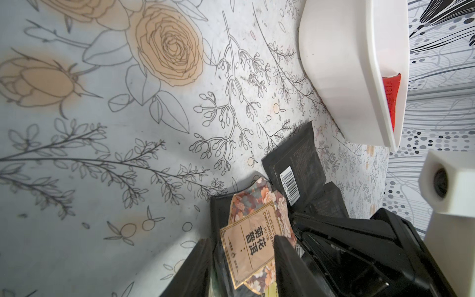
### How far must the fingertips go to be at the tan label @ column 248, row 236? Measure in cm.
2.6

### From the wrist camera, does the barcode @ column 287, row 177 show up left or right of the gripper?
right

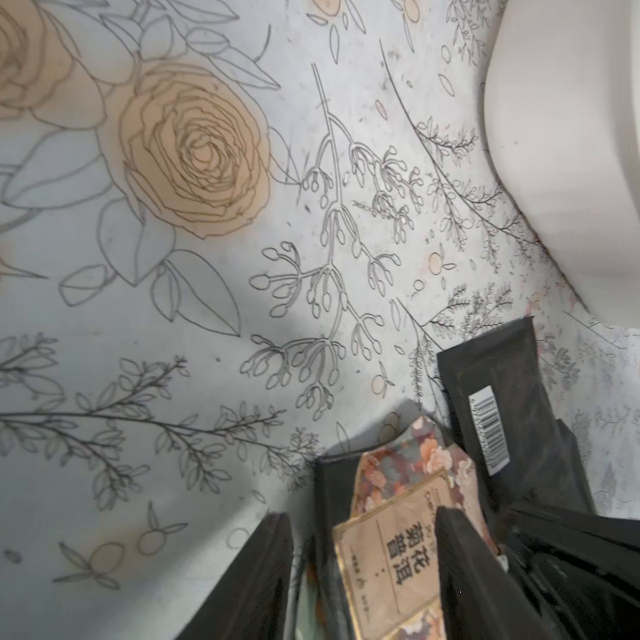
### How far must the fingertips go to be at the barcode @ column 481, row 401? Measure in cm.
9.4

